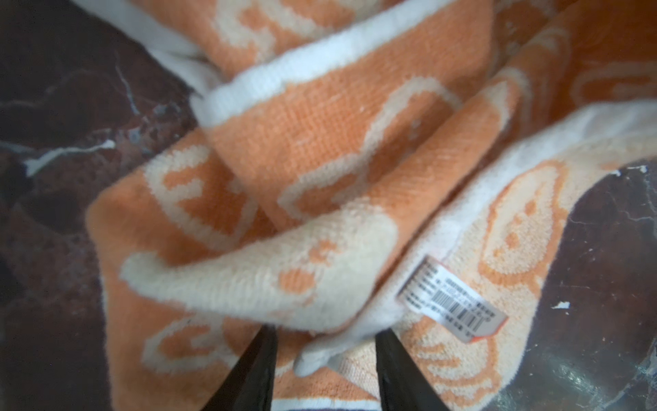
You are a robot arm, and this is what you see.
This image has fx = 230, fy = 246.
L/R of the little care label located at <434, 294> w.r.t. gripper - right
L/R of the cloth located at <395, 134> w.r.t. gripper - right
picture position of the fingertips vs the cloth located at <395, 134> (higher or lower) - lower
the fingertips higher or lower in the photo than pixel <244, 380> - higher
